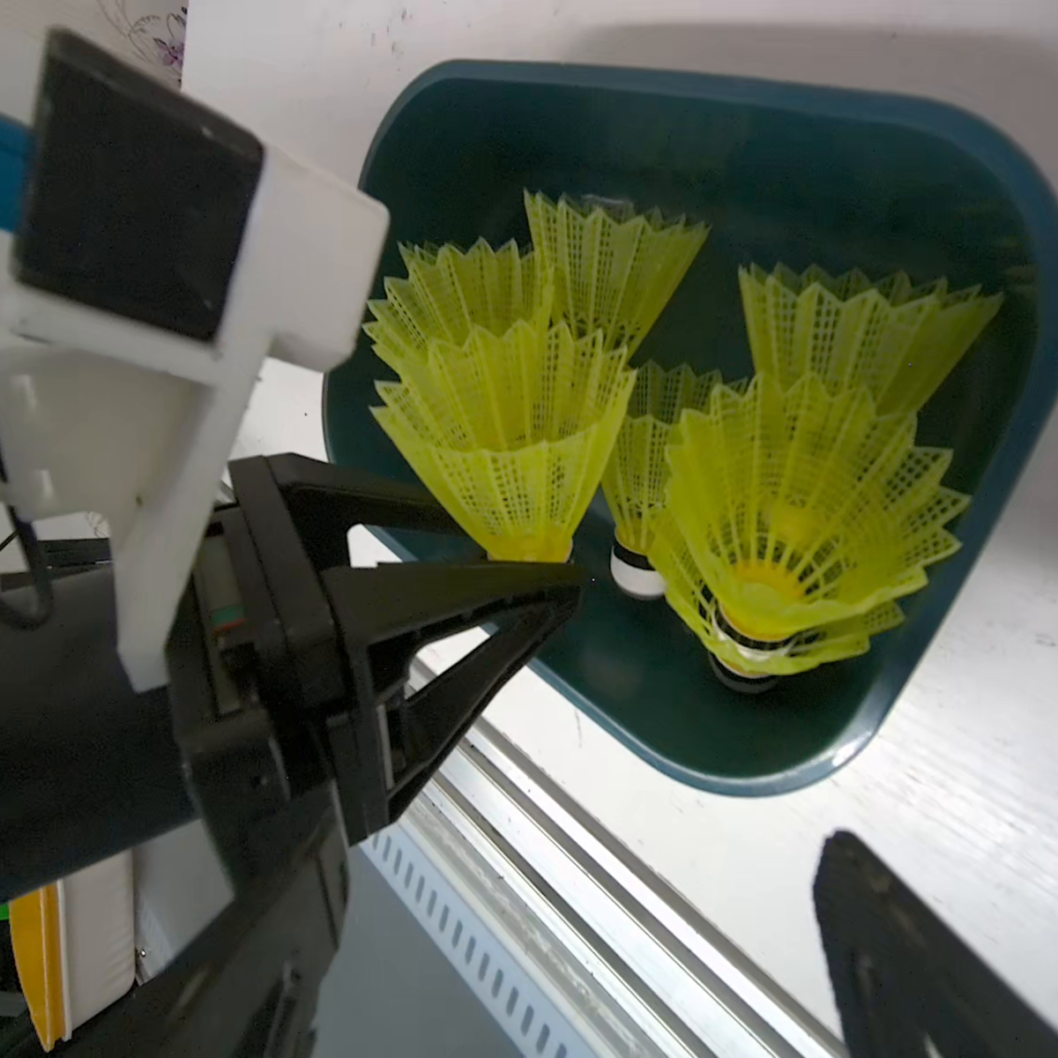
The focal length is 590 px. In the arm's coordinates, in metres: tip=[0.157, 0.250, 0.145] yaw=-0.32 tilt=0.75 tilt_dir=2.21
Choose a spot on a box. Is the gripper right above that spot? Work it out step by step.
Box: pixel (766, 101)
Where the gripper would land: (806, 664)
Offset right in the picture ~ 0.004 m
Offset up in the picture ~ 0.143 m
Picture right, in the arm's axes = (cos(yaw), sin(yaw)) = (cos(-0.32), sin(-0.32)) = (0.949, -0.315)
Picture up, in the arm's axes = (-sin(yaw), cos(yaw)) = (0.315, 0.949)
Move = offset right * picture right + offset up * picture up = 0.004 * (0.949, -0.315) + 0.143 * (0.315, 0.949) = (0.049, 0.134) m
New position = tip + move = (0.157, 0.250) + (0.049, 0.134) = (0.206, 0.384) m
Distance to move = sqrt(0.049**2 + 0.134**2) = 0.143 m
Lined up (within 0.02 m)? 0.143 >= 0.02, so no
